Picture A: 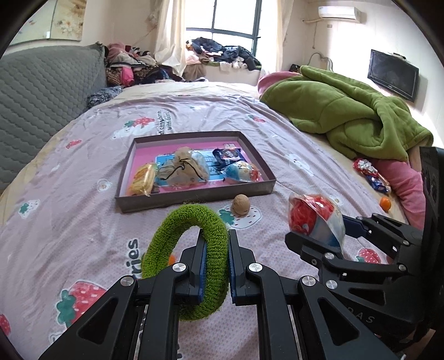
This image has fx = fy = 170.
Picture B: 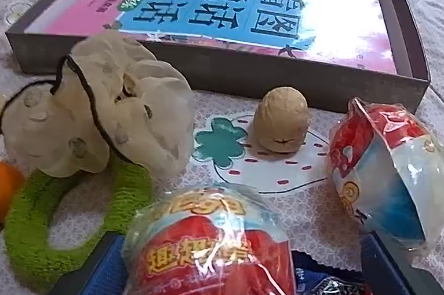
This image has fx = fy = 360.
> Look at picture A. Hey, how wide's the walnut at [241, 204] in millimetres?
about 30mm
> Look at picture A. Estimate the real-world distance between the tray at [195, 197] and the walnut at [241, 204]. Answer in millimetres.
about 80mm
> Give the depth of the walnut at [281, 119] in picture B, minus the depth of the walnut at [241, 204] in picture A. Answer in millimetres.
-104mm
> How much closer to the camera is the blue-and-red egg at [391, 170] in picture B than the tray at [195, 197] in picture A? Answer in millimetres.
167mm
